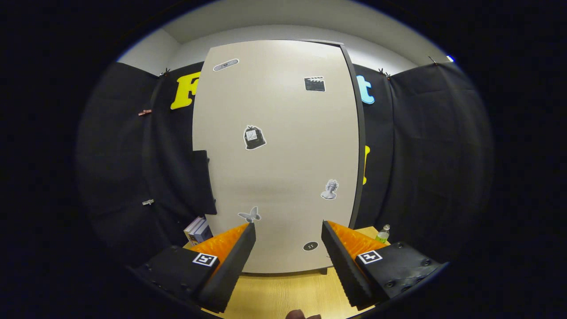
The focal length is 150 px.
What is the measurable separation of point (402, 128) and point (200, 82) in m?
1.191

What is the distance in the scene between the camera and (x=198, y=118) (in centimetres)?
23.3

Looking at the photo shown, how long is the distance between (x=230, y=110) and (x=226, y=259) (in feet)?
0.855

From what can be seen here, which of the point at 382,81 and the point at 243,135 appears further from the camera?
the point at 382,81

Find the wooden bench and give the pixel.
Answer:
[288,292]

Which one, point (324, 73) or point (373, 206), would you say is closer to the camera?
point (324, 73)

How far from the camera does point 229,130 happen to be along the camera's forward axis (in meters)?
0.245

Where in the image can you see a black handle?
(203,181)

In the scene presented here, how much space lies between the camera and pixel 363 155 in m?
0.285

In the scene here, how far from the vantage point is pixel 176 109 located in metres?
0.647

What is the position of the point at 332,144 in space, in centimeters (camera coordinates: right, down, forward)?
(8.9, -4.7, 27.3)

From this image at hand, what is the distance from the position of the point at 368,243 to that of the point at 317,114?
0.253 metres

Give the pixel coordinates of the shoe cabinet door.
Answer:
[277, 155]

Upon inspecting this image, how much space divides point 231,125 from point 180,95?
0.824 m

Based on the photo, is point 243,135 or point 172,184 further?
point 172,184

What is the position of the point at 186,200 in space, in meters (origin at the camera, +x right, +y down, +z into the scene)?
(-0.598, 0.244, 0.696)

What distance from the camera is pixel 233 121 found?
0.797ft

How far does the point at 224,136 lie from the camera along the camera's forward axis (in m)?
0.246

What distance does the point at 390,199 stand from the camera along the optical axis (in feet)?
2.888

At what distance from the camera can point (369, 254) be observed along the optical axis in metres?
0.065
